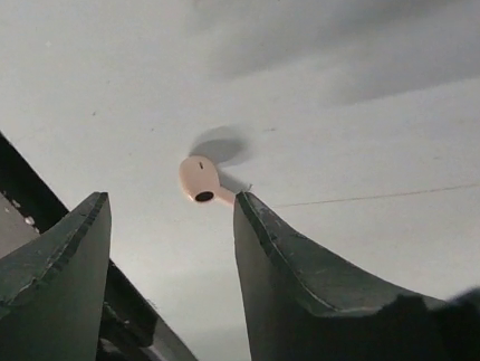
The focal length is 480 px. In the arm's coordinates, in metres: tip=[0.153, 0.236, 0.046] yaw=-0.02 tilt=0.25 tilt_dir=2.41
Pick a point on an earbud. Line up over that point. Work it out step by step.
Earbud: pixel (203, 190)
Going straight down, the gripper lands at: (190, 130)
Gap right in the image ≈ 0.007 m
Gap up in the image ≈ -0.022 m
Image right, in the arm's axes = (cos(yaw), sin(yaw)) = (cos(-0.02), sin(-0.02)) = (1.000, -0.020)
Image up, in the arm's axes = (-sin(yaw), cos(yaw)) = (0.020, 1.000)
Move = gap right × image right + gap up × image up = 0.007 × (1.000, -0.020) + (-0.022) × (0.020, 1.000) = (0.007, -0.022) m
New position = tip + move = (0.153, 0.236) + (0.007, -0.022) = (0.160, 0.214) m
Distance to move = √(0.007² + (-0.022)²) = 0.023 m
Lined up to begin with (within 0.02 m)? 0.023 ≥ 0.02, so no
